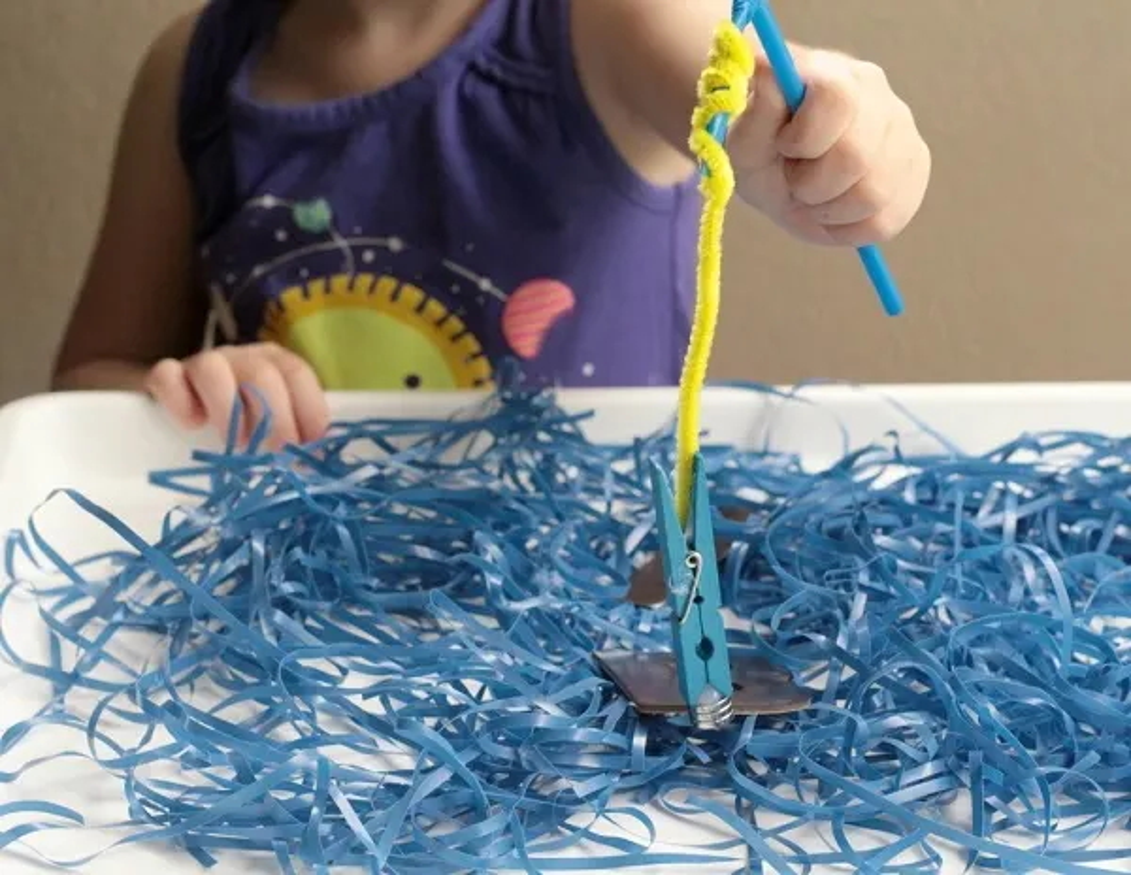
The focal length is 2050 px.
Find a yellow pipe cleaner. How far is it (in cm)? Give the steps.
Pixel: (709, 266)
Edges: (683, 523), (728, 21)
Apparent span = sqrt((728 - 683)^2 + (523 - 21)^2) = 504 px
Physical span: about 13.5 cm
Depth = focal length * physical span / apparent span = 2050 * 13.5 / 504 = 54.9 cm
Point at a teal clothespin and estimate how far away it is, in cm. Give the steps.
Pixel: (694, 602)
Edges: (696, 455), (711, 726)
Apparent span = sqrt((711 - 696)^2 + (726 - 455)^2) = 271 px
Physical span: about 7.5 cm
Depth = focal length * physical span / apparent span = 2050 * 7.5 / 271 = 56.7 cm
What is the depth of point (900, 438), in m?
0.74
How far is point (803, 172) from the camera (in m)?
0.63
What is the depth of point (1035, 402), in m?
0.75
